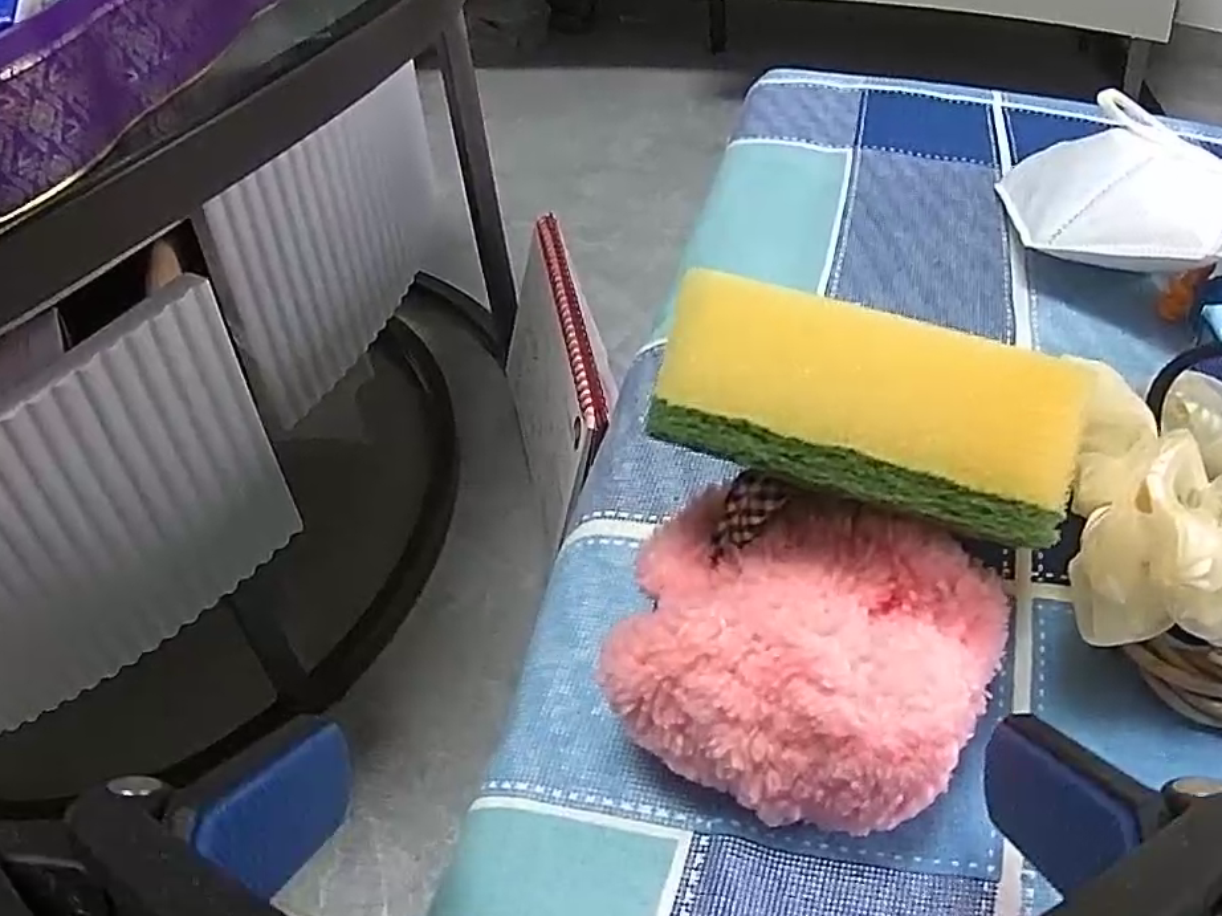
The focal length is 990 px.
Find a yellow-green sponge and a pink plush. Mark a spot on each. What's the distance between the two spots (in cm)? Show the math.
Yellow-green sponge: pixel (935, 423), depth ~ 14.1 cm
Pink plush: pixel (809, 674), depth ~ 14.8 cm
Difference across the image ~ 4.1 cm
Depth difference = 14.8 - 14.1 = 0.7 cm
Straight-line distance = sqrt(difference across the image**2 + depth difference**2) = sqrt(4.1**2 + 0.7**2) = 4.2 cm
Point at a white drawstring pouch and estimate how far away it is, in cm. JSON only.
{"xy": [1125, 195], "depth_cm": 26.4}
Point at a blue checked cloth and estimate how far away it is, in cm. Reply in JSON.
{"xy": [603, 878], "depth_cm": 16.9}
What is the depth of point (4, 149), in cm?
23.9
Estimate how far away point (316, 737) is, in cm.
11.7
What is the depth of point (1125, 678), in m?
0.195
